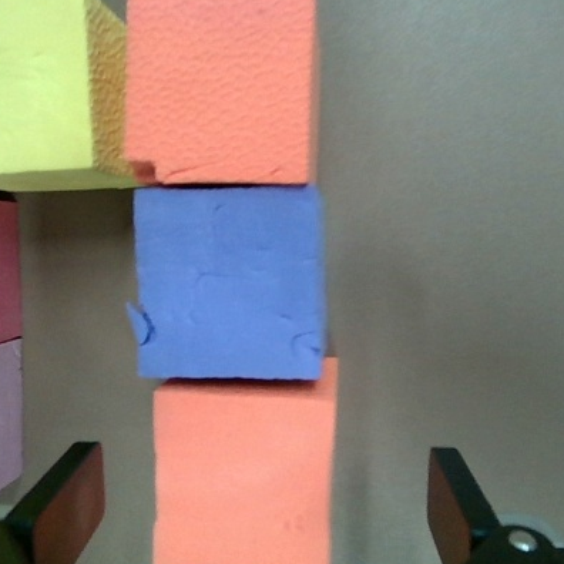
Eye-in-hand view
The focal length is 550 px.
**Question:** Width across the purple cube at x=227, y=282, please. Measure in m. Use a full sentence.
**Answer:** To fit around the purple cube at x=227, y=282, the fingers should spread 0.059 metres.

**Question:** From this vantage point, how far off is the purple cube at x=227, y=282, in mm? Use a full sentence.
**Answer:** In camera coordinates, the purple cube at x=227, y=282 has a depth of 174 millimetres.

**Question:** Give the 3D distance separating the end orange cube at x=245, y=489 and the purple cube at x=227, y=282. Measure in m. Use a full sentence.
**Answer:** A string stretched from the end orange cube at x=245, y=489 to the purple cube at x=227, y=282 would measure 0.066 metres.

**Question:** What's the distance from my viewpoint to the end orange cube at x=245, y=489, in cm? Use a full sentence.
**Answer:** The distance between the lens and the end orange cube at x=245, y=489 is 17.6 centimetres.

